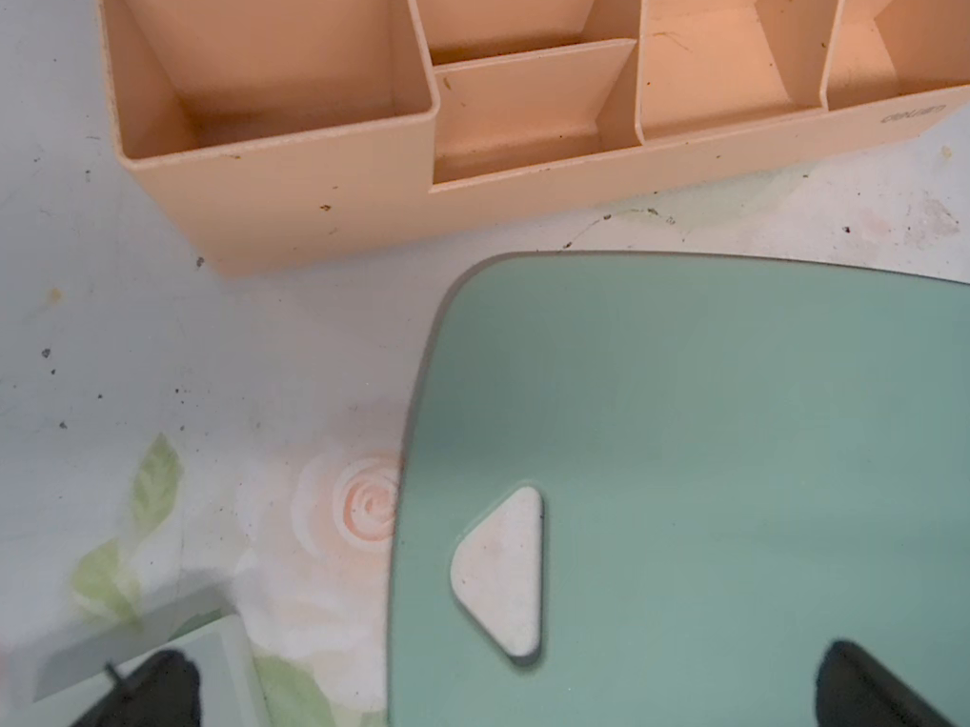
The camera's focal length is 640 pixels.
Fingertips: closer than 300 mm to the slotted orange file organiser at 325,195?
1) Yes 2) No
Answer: 1)
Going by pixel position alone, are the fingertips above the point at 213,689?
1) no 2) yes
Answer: 2)
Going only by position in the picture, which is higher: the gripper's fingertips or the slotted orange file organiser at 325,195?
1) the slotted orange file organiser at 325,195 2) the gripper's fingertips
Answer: 1)
